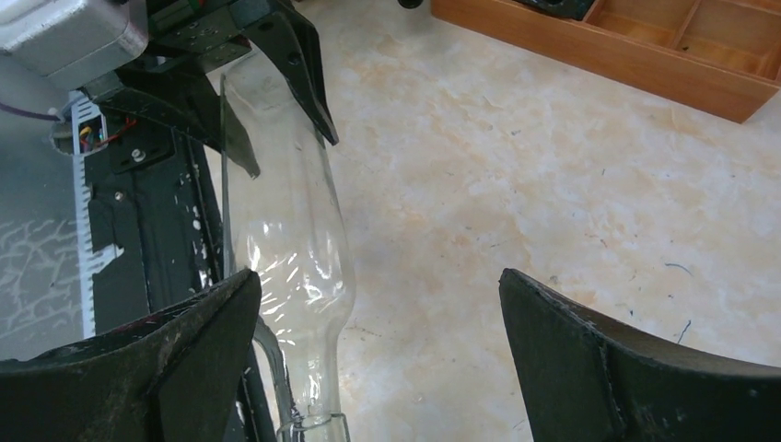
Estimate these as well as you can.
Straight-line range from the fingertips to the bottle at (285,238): 6.9 centimeters.
